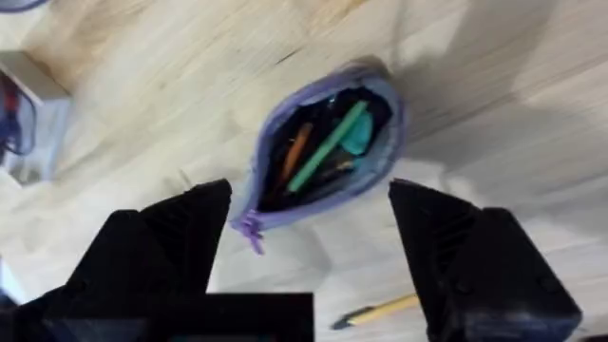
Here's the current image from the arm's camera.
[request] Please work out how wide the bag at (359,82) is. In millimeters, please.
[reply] ~99 millimeters.
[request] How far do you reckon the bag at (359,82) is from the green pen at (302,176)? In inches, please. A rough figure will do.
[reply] ~4 inches.
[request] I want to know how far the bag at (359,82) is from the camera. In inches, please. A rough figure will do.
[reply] ~12 inches.
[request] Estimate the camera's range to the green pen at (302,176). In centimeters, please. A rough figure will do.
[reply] ~34 centimeters.
